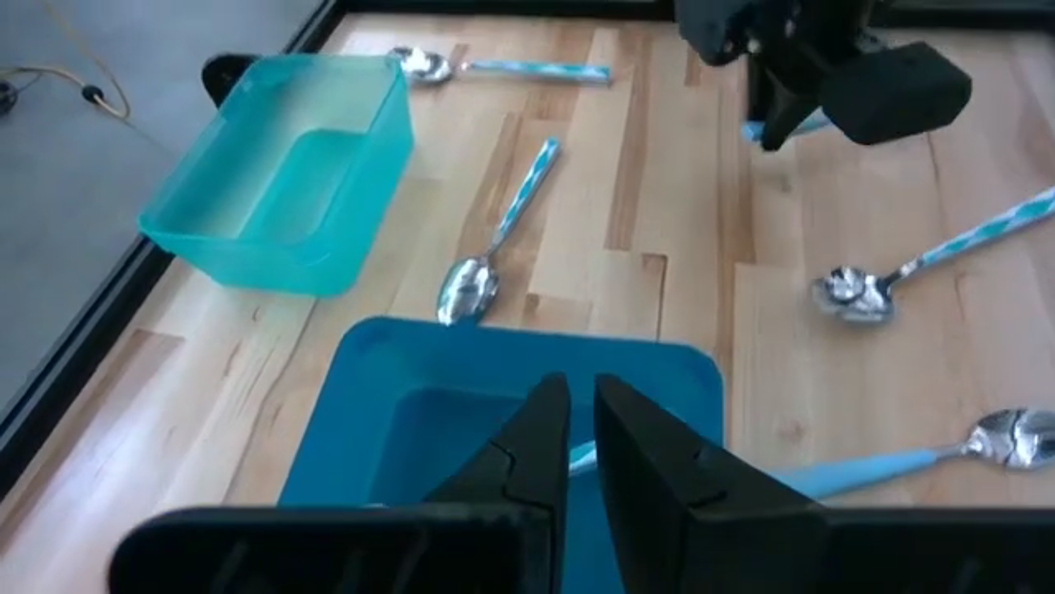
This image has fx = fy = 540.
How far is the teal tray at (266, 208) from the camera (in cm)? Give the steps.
Actual span ≈ 19.9 cm
Edge pixels: (226, 283), (359, 56)
Span in the image = √((359 - 226)² + (283 - 56)²) = 263 px
Depth = focal length · actual span / span in the image = 540 · 19.9 / 263 = 40.9 cm
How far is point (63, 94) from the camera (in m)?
2.059
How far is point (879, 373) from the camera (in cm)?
30.1
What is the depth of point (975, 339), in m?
0.307
